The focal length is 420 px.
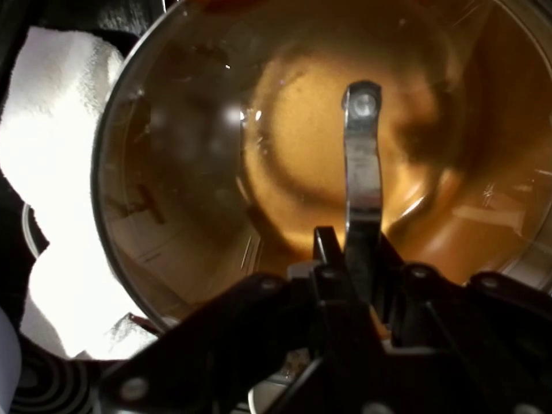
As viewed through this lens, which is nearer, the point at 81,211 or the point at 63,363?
the point at 81,211

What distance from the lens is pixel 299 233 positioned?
0.268m

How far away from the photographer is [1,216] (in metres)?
0.356

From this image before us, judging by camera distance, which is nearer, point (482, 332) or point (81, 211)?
point (482, 332)

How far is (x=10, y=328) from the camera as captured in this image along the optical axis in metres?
0.374

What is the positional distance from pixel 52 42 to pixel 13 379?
11.01 inches

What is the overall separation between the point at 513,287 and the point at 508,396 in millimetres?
53

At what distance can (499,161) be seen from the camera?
0.699 feet

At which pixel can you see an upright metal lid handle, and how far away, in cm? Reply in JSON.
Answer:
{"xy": [363, 156], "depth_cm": 14.9}

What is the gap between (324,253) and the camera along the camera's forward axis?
0.472ft

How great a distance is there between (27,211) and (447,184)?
11.38 inches

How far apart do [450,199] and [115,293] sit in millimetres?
228

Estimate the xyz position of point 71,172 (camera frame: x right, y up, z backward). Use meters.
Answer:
(-0.133, 0.022, -0.273)

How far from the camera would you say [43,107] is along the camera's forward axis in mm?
273

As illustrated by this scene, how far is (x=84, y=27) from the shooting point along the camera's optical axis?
0.959ft

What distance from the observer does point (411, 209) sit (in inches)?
9.63

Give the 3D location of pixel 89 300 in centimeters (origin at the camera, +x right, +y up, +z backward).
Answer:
(-13.5, -6.8, -30.4)

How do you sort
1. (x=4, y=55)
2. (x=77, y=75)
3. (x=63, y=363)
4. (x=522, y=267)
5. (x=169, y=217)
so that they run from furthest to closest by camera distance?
1. (x=63, y=363)
2. (x=4, y=55)
3. (x=77, y=75)
4. (x=169, y=217)
5. (x=522, y=267)
